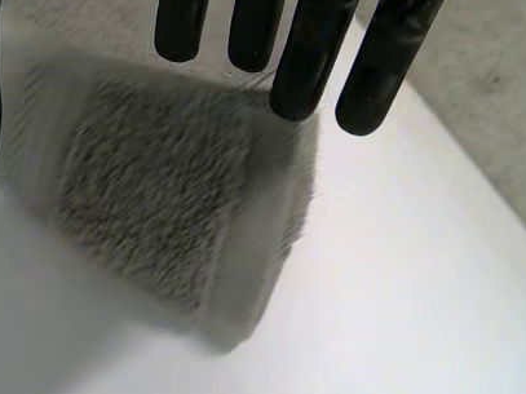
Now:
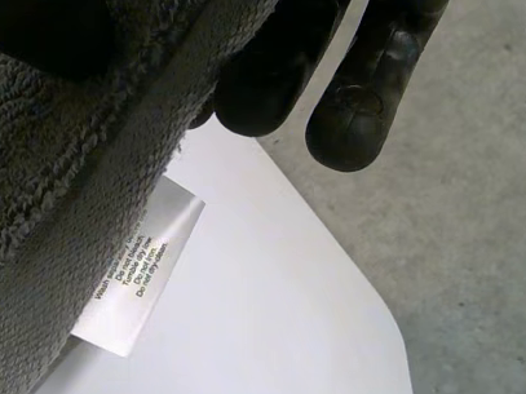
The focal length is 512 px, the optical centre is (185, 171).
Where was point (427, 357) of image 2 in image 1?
out of view
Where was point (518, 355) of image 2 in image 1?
out of view
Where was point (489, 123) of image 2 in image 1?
out of view
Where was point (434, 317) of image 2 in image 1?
out of view
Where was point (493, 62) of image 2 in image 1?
out of view
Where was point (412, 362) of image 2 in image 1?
out of view
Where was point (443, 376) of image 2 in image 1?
out of view
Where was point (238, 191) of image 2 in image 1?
out of view
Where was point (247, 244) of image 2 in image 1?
out of view
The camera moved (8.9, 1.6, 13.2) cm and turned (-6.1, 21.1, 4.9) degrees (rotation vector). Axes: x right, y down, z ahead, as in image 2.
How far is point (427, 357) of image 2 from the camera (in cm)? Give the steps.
Same point in image 1: out of view, so can't triangulate
Depth ≈ 59.2 cm
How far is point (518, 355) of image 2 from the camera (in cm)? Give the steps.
Same point in image 1: out of view, so can't triangulate
Depth ≈ 55.9 cm
